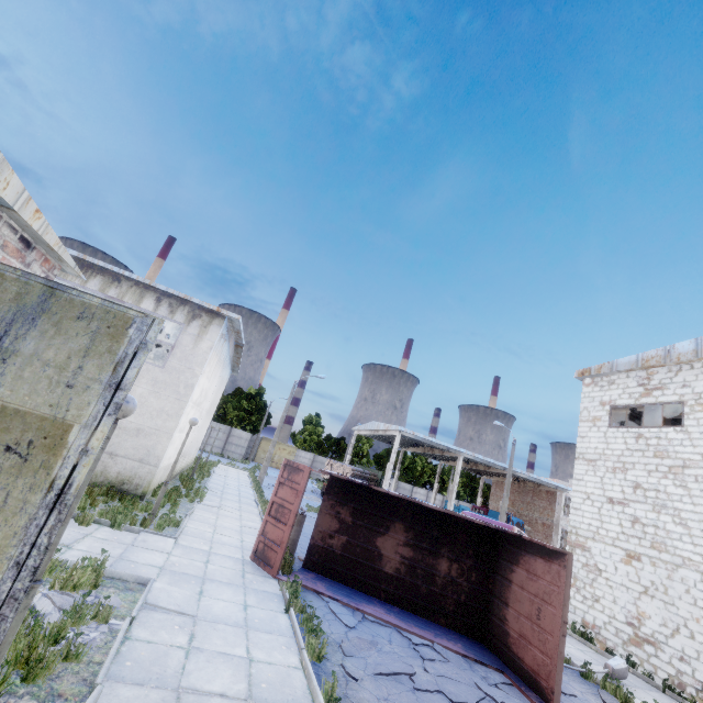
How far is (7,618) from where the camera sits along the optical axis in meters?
1.75

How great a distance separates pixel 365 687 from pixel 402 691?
2.59 ft

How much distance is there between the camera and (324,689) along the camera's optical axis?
18.0ft

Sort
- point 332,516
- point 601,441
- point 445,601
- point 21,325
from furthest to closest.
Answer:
point 601,441 → point 332,516 → point 445,601 → point 21,325

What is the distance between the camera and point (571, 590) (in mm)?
14664

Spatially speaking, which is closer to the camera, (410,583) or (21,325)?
(21,325)

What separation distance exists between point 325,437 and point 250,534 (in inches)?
1921

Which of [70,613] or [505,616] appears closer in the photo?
[70,613]

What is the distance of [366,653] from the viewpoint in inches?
292

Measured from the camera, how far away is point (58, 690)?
13.9 feet

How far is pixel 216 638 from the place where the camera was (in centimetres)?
625

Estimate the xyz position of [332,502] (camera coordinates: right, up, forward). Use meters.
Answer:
(-0.64, -5.03, 11.70)

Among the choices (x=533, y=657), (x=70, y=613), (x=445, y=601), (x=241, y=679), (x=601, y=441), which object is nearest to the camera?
(x=70, y=613)

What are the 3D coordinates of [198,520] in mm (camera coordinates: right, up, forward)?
(-5766, -6345, 13227)

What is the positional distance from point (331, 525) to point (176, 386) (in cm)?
839

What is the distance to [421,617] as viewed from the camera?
10078 mm

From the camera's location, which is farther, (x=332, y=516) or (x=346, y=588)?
(x=332, y=516)

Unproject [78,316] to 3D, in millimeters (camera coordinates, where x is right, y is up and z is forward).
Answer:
(-1674, 212, 2156)

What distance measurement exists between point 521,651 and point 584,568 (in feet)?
27.8

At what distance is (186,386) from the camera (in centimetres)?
1460

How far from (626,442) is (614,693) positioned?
9030 mm

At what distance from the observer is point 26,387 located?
201cm

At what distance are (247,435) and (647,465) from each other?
41.3 metres
